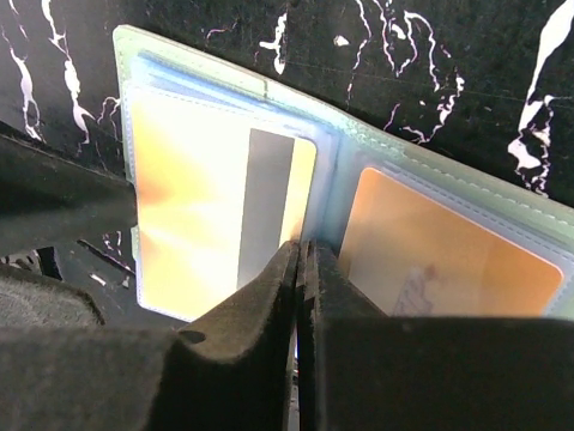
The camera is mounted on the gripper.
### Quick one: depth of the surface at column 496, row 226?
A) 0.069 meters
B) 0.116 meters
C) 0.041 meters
B

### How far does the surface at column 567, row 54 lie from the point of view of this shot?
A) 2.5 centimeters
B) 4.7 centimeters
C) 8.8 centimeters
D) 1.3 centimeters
C

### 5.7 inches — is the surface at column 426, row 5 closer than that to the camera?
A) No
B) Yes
B

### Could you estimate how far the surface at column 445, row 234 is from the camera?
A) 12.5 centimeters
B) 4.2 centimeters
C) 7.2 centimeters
A

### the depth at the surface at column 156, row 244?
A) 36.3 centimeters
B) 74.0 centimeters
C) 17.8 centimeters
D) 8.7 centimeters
C

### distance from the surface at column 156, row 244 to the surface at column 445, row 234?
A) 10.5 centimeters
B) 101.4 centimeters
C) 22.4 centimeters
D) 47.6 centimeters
A

